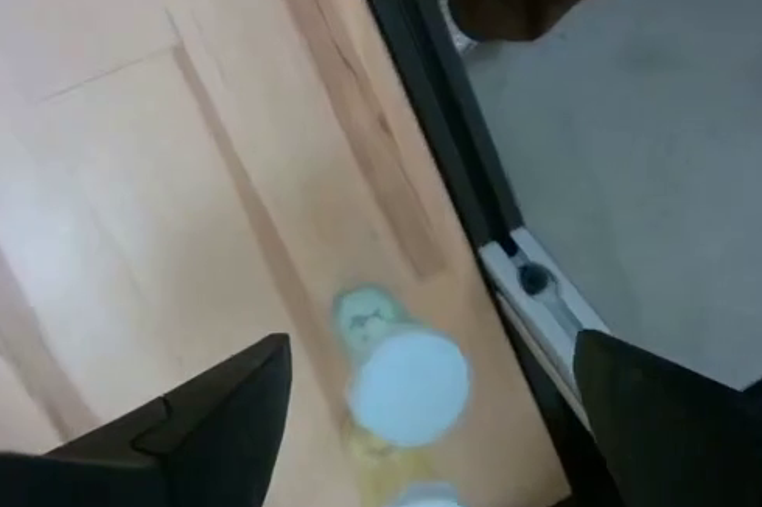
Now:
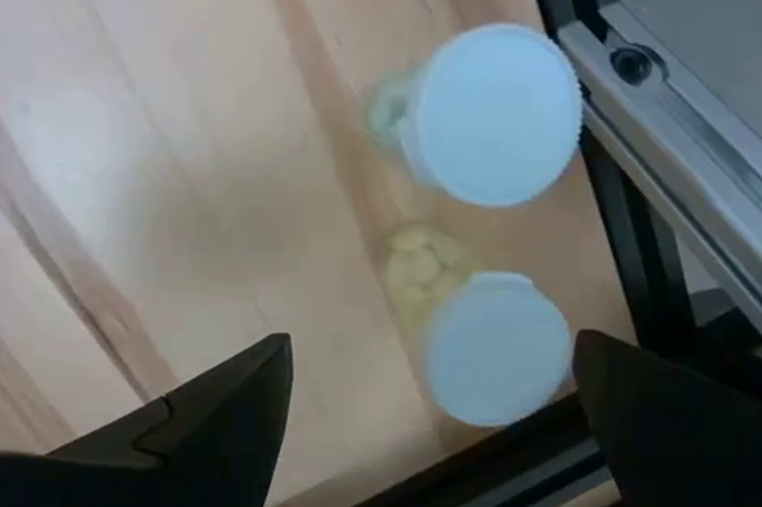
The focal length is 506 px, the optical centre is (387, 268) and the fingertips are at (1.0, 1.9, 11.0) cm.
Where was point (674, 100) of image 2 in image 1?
[561, 309]
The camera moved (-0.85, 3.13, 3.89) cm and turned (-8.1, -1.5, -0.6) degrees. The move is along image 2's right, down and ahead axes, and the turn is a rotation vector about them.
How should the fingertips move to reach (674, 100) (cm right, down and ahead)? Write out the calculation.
Same point in image 1: (561, 309)
Lens distortion: small
Corrected for the turn = (561, 309) rotated by (8.1, 1.5, 0.6) degrees = (576, 239)
Disparity in y = 239 − 100 = 139 px
Pixels from centre = 239 − 268 = -29 px
Depth = (focal length × move down − pixels from centre × move ahead) / disparity = (506 × 3.13 − (-29) × 3.89) / 139 = (1583.78 − (-112.81)) / 139 = 1696.59 / 139 = 12.2 cm
Right of the camera = (x − centre x) × depth / focal length = (674 − 387) × 12.2 / 506 = 6.9 cm
Down from the camera = (y − centre y) × depth / focal length = (100 − 268) × 12.2 / 506 = -4.1 cm
From the fingertips = (right, down, depth) − fingertips = (6.9, -4.1, 12.2) − (1.0, 1.9, 11.0) = (5.9, -6.0, 1.2) cm
Between the fingers? no
